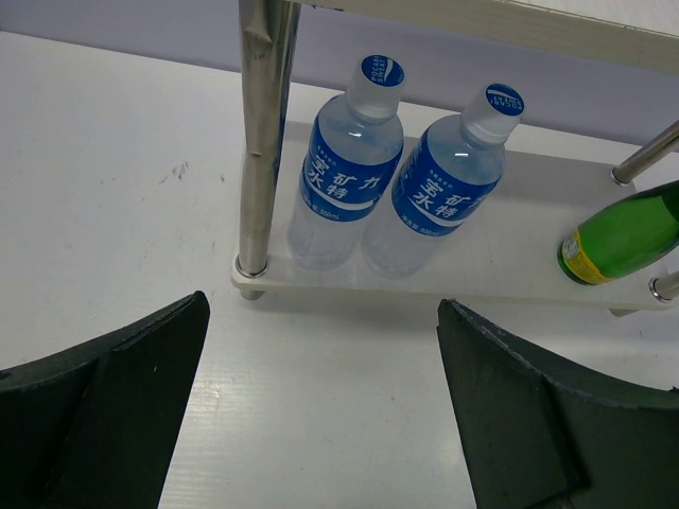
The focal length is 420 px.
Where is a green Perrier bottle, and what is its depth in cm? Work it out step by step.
Position in the image: (628, 235)
Endpoints: (610, 205), (641, 267)
Apparent span = √((641 − 610)² + (267 − 205)²) = 69 px
Physical span ≈ 6.5 cm
Distance from the camera = focal length × physical span / apparent span = 420 × 6.5 / 69 = 39.6 cm
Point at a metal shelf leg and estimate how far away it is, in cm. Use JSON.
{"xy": [267, 20], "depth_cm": 15.8}
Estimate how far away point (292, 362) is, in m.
0.418
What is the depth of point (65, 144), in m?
0.468
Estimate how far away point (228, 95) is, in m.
0.545
